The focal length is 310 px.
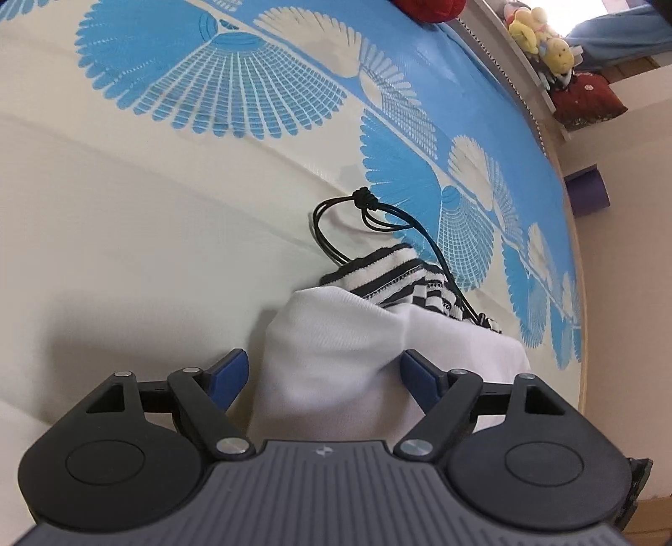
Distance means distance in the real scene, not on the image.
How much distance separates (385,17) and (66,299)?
0.602m

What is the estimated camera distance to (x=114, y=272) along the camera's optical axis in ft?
0.441

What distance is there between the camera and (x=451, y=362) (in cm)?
15.0

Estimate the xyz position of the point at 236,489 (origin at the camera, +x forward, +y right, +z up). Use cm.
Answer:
(4.6, -1.7, -3.8)

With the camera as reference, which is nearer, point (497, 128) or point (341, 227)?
point (341, 227)

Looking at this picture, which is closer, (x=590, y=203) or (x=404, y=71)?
(x=404, y=71)

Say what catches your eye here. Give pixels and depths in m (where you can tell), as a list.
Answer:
- bed sheet (125, 251): 0.140 m
- small white ribbed garment (336, 336): 0.142 m
- purple roll (588, 193): 0.973 m
- black knotted cord (365, 199)

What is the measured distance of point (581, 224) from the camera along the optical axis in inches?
43.11

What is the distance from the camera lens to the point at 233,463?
53 millimetres

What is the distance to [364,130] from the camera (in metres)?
0.282

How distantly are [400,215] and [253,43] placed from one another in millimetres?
213

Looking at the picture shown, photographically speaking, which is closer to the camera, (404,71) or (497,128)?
(404,71)

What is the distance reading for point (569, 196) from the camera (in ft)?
3.399

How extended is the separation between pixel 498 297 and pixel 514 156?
0.438 metres

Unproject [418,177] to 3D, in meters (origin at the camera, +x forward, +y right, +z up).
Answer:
(0.321, 0.100, 0.112)

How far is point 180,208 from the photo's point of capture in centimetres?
16.3

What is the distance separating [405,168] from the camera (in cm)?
30.9

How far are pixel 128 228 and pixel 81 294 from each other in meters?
0.044
